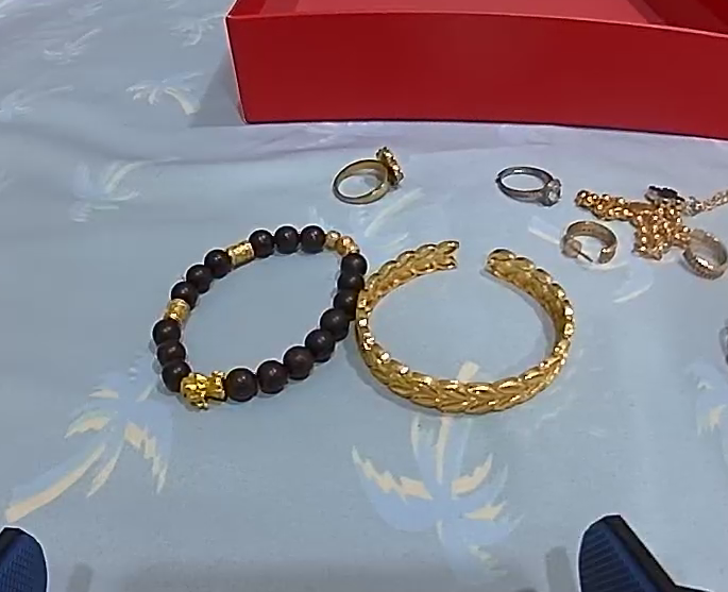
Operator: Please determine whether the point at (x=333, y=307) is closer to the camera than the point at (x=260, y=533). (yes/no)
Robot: No.
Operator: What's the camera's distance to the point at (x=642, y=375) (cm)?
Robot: 16.4 cm.
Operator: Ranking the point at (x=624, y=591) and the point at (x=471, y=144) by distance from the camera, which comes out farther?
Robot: The point at (x=471, y=144).
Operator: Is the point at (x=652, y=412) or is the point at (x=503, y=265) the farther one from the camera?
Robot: The point at (x=503, y=265).
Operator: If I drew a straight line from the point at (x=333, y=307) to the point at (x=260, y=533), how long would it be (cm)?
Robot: 6.7 cm.
